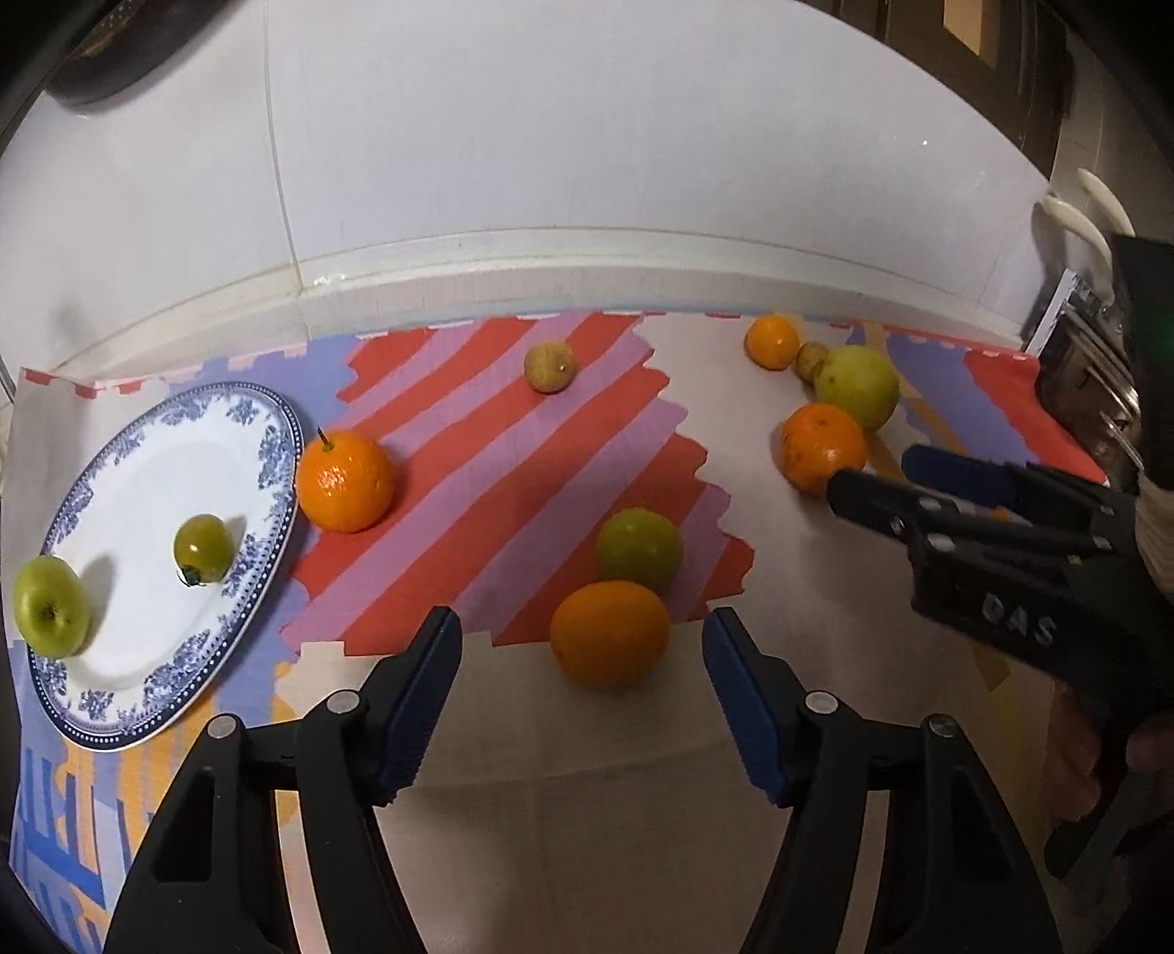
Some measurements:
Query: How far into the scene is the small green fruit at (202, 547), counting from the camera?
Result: About 13 centimetres.
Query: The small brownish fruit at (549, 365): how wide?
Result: About 3 centimetres.
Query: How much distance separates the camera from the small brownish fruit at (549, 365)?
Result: About 21 centimetres.
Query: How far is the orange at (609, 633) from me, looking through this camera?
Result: About 12 centimetres.
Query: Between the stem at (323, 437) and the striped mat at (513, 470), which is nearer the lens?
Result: The stem.
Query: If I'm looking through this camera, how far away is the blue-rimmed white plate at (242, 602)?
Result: About 13 centimetres.
